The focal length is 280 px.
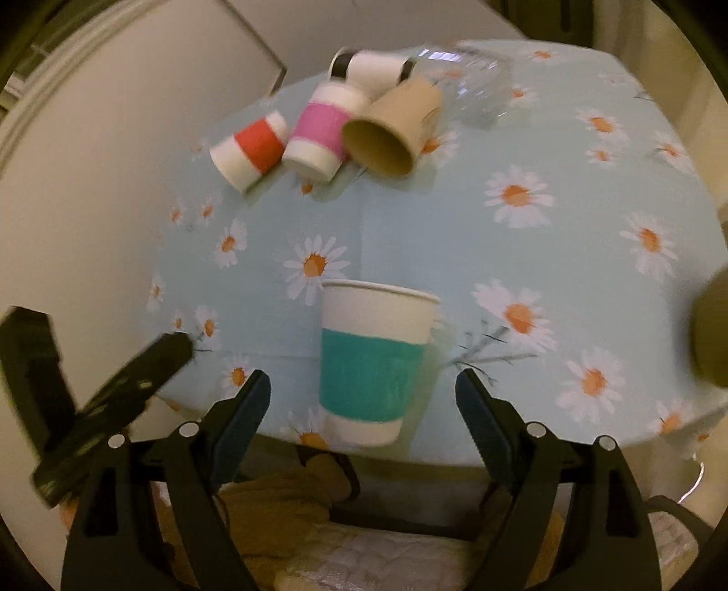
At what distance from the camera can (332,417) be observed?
15.3cm

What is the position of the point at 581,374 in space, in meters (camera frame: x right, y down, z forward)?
(0.152, 0.050, 0.143)

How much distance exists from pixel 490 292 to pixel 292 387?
0.175 meters

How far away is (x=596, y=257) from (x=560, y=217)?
43 mm

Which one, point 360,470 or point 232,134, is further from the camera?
point 360,470

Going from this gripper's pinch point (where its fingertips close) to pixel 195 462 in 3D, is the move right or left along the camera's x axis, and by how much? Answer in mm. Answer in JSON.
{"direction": "left", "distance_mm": 48}

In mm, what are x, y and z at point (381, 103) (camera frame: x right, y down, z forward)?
(17, -160, 184)

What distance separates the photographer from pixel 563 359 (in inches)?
5.96

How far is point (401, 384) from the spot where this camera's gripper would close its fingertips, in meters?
0.030

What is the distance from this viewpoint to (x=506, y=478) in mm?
62

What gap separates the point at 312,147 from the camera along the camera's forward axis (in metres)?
0.218

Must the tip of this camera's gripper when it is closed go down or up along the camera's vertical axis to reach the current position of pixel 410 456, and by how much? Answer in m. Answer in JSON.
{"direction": "down", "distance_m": 0.075}

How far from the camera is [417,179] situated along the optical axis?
0.743ft

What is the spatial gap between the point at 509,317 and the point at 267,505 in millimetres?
451

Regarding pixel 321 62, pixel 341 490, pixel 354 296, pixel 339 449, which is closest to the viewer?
pixel 354 296

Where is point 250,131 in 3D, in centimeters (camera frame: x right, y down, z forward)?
(-12.3, -19.1, 25.4)

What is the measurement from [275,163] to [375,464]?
0.627 meters

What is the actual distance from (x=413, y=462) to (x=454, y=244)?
0.165 metres

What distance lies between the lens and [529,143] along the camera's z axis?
0.628 ft

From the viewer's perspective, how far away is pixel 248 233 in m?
0.292

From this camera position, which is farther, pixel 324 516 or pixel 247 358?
pixel 324 516

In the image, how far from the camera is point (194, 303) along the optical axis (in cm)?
30.6

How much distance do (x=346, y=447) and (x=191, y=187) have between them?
462mm

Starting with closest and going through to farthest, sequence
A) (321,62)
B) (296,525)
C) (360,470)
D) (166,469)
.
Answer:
(166,469) < (296,525) < (360,470) < (321,62)

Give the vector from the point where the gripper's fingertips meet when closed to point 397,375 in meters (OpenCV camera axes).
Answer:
(0.019, 0.003, 0.017)

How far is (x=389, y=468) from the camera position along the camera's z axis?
55.8cm

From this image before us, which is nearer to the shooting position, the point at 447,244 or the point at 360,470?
the point at 447,244
